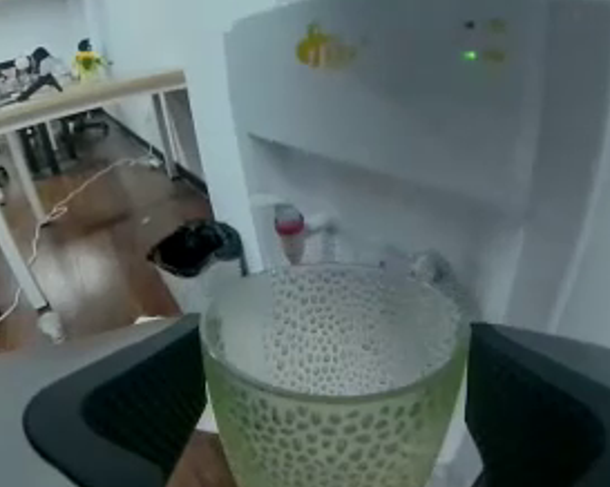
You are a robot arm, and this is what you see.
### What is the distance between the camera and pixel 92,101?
The camera sees pixel 92,101 at a depth of 109.5 cm.

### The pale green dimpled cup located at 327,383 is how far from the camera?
The pale green dimpled cup located at 327,383 appears at a camera distance of 11.6 cm.

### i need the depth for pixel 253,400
Pixel 253,400 is at a depth of 7.2 cm.

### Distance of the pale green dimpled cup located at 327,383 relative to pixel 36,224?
The pale green dimpled cup located at 327,383 lies at a distance from pixel 36,224 of about 243.3 cm.

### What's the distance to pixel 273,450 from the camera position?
Pixel 273,450 has a depth from the camera of 7.5 cm.

